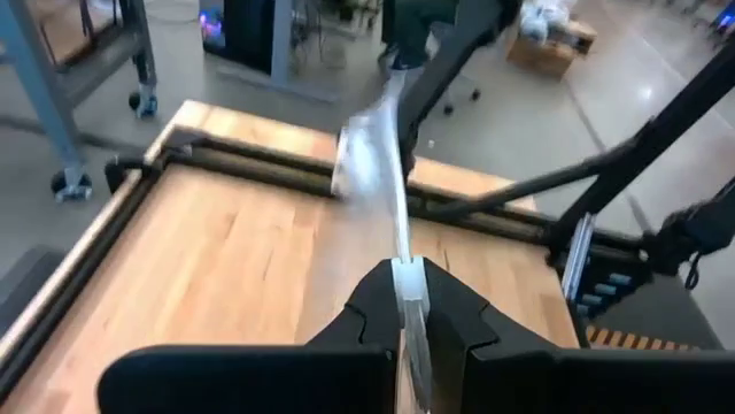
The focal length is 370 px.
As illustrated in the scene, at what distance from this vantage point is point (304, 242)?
0.597 metres

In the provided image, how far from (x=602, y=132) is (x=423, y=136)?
5.274ft

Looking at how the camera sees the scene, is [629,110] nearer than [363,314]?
No

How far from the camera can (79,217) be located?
4.452 feet

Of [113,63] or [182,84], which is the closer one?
[113,63]

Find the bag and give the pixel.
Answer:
(377,161)

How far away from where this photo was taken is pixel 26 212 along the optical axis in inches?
52.20

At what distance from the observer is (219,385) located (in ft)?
0.113

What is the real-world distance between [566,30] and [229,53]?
2.707 meters

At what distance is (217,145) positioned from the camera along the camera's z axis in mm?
676

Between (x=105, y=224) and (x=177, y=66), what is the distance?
191.9 centimetres

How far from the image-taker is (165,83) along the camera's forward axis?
6.472ft

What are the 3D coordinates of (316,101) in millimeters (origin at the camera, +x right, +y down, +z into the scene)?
(-315, -639, 2198)

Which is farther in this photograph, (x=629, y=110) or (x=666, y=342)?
(x=629, y=110)

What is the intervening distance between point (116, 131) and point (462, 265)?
171.0 centimetres

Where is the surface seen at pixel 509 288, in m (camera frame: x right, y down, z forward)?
(0.240, 0.134, 0.638)

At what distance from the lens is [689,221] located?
27.13 inches

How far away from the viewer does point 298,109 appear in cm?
210.3
